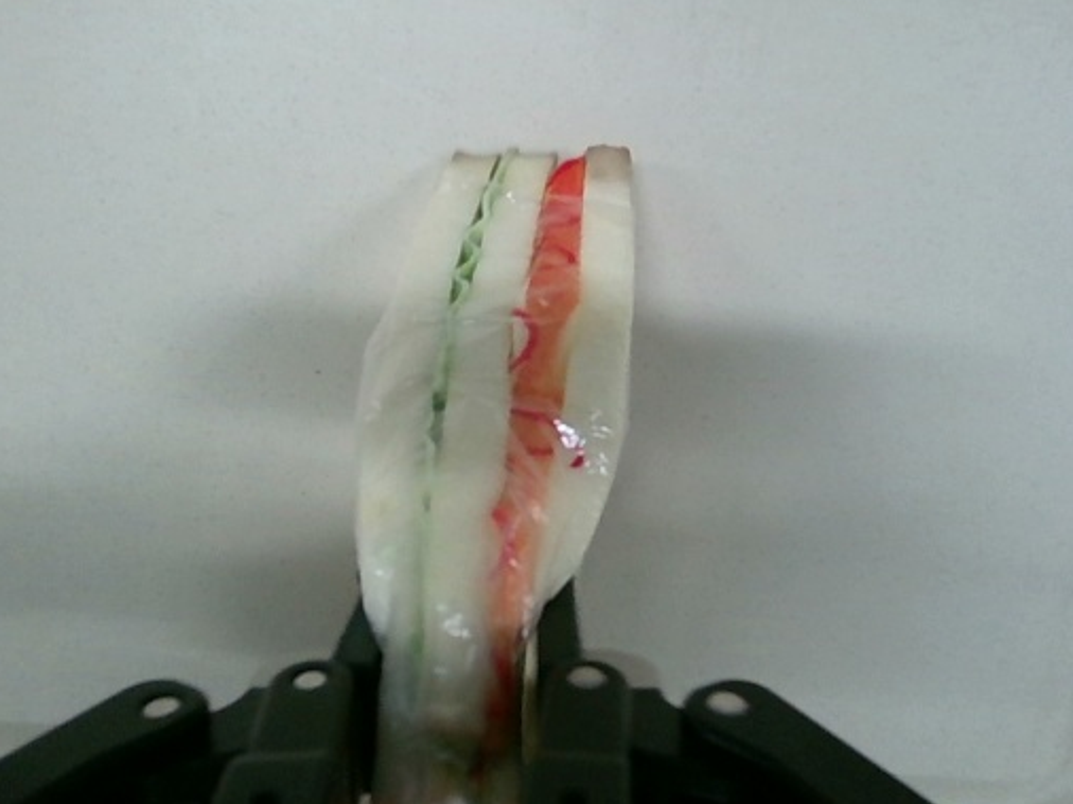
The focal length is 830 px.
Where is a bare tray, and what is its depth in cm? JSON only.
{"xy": [107, 255], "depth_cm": 20.7}
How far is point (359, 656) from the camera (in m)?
0.126
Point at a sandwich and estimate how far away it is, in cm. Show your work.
Location: (503, 444)
Edge pixels: (357, 488), (604, 502)
Apparent size = √((604 − 357)² + (502 − 488)²) = 247 px
True size ≈ 4.0 cm
Distance = focal length × true size ÷ apparent size = 830 × 4.0 ÷ 247 = 13.4 cm
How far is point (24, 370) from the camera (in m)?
0.211
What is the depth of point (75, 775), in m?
0.096
